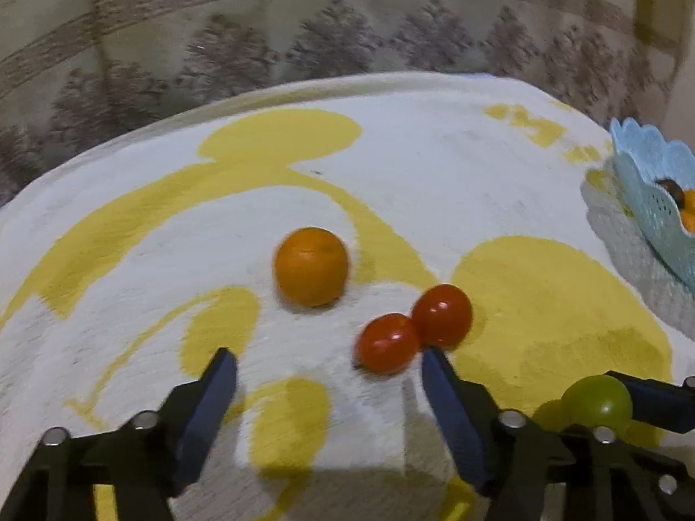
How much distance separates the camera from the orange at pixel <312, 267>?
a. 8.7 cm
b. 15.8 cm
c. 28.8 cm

b. 15.8 cm

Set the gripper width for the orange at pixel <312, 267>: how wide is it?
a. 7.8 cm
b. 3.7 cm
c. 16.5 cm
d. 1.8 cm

b. 3.7 cm

